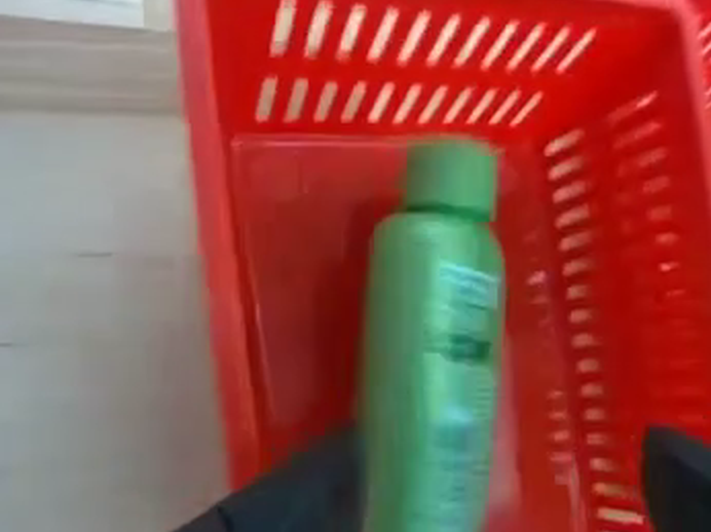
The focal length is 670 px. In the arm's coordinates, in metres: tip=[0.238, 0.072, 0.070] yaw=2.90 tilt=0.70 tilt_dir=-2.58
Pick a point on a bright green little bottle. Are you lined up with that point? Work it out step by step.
Bright green little bottle: pixel (434, 360)
Spot straight below the gripper: (410, 447)
Error right in the image: about 0.005 m
Error up in the image: about 0.019 m
Image right, in the arm's axes = (cos(yaw), sin(yaw)) = (cos(2.90), sin(2.90)) = (-0.971, 0.239)
Image up, in the arm's axes = (-sin(yaw), cos(yaw)) = (-0.239, -0.971)
Move = error right * image right + error up * image up = 0.005 * (-0.971, 0.239) + 0.019 * (-0.239, -0.971) = (-0.009, -0.017) m
Target = tip + move = (0.238, 0.072) + (-0.009, -0.017) = (0.229, 0.055) m
Length of the move = sqrt((-0.009)^2 + (-0.017)^2) = 0.019 m
Lined up (within 0.02 m)? 0.019 < 0.02, so yes
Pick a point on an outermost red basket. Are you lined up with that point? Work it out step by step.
Outermost red basket: pixel (607, 226)
Spot straight below the gripper: (410, 447)
Error right in the image: about 0.060 m
Error up in the image: about 0.058 m
Image right, in the arm's axes = (cos(yaw), sin(yaw)) = (cos(2.90), sin(2.90)) = (-0.971, 0.239)
Image up, in the arm's axes = (-sin(yaw), cos(yaw)) = (-0.239, -0.971)
Move = error right * image right + error up * image up = 0.060 * (-0.971, 0.239) + 0.058 * (-0.239, -0.971) = (-0.072, -0.042) m
Target = tip + move = (0.238, 0.072) + (-0.072, -0.042) = (0.166, 0.030) m
Length of the move = sqrt((-0.072)^2 + (-0.042)^2) = 0.083 m
Lined up (within 0.02 m)? 0.083 >= 0.02, so no
